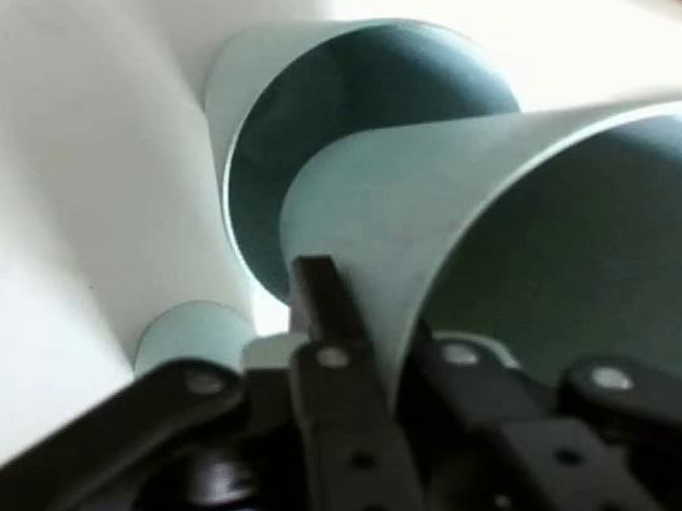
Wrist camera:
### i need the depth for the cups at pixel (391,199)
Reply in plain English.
In camera coordinates, the cups at pixel (391,199) has a depth of 17.1 cm.

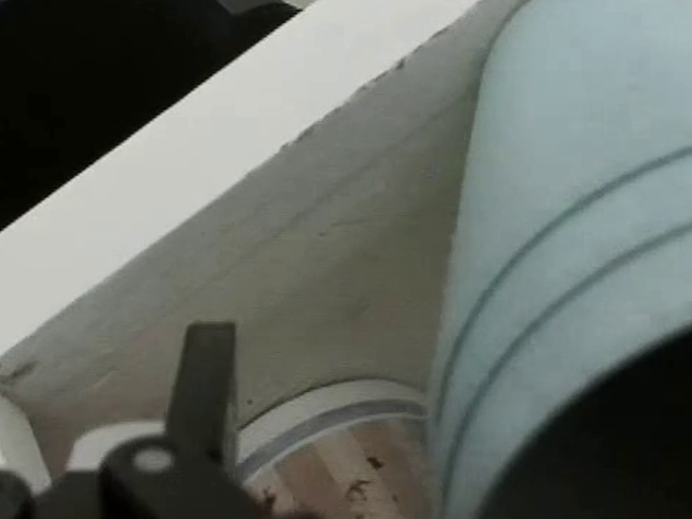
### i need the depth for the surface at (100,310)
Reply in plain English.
In camera coordinates, the surface at (100,310) has a depth of 24.0 cm.

